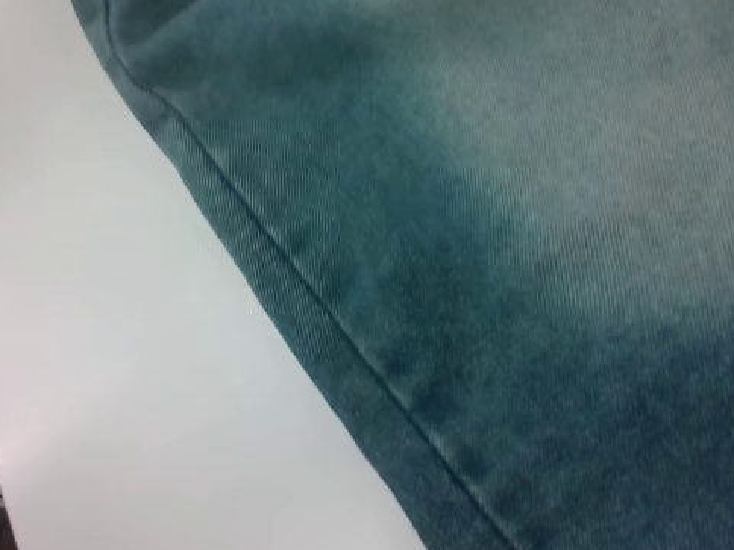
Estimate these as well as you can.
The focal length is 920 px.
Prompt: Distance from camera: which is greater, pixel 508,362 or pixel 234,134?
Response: pixel 234,134

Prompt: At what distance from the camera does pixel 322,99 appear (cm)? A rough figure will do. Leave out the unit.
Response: 28

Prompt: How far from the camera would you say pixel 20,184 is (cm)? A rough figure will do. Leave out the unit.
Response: 34

